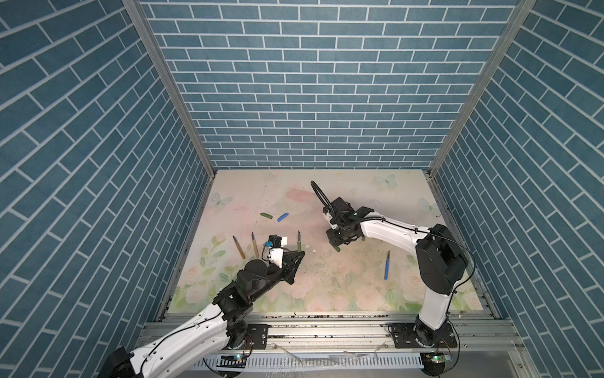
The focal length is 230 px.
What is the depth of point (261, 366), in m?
0.707
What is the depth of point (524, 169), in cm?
72.9
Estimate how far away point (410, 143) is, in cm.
113.7
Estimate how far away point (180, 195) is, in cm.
98.7
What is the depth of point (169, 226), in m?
0.915
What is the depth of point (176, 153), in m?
0.959
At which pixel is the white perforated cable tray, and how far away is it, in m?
(252, 363), 0.712 m
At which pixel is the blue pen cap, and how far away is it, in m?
(284, 216), 1.054 m
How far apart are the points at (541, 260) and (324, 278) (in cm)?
66.7
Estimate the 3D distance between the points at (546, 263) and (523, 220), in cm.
13.3
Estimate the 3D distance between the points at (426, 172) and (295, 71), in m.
0.867
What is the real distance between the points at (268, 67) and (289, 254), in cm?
68.2
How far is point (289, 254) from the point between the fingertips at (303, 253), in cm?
5.4
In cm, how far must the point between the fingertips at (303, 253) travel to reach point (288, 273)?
11.0
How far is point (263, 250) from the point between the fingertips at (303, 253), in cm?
15.8
